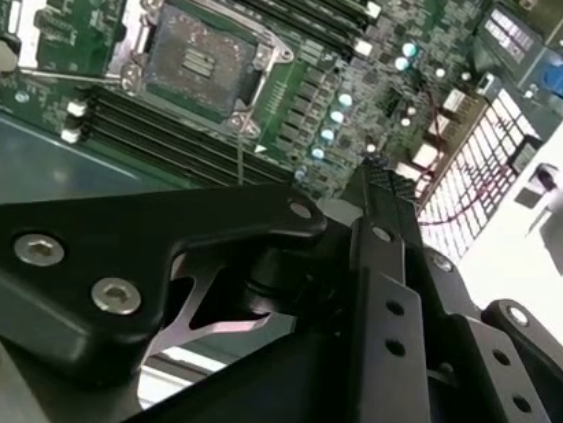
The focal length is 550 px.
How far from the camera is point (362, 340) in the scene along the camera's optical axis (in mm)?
79

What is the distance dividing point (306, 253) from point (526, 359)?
4.9 centimetres

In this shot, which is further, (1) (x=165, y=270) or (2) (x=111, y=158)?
(2) (x=111, y=158)

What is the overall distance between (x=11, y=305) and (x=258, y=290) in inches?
1.85

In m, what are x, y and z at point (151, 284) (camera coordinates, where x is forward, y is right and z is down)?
(0.079, -0.018, 0.010)

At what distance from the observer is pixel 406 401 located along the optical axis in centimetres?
7.1

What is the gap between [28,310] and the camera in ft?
0.232

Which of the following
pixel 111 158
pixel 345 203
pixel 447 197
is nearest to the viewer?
pixel 345 203

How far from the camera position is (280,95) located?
35.3 cm

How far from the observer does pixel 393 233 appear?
0.121m

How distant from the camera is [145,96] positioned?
363 mm

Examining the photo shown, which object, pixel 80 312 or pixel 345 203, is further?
pixel 345 203

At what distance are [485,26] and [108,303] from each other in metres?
0.291

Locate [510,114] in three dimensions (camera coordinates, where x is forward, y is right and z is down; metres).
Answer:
(0.267, 0.116, -0.049)

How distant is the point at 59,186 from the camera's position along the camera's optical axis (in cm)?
35.3

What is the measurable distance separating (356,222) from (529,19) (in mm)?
179

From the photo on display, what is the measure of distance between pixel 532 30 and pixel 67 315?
0.234m

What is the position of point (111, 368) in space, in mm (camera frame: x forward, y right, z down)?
(72, -22, 21)

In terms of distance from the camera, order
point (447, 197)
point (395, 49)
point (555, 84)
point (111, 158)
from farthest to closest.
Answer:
point (111, 158), point (395, 49), point (447, 197), point (555, 84)

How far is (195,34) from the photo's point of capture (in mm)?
339

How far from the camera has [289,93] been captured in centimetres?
35.1

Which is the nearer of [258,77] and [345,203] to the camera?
[345,203]
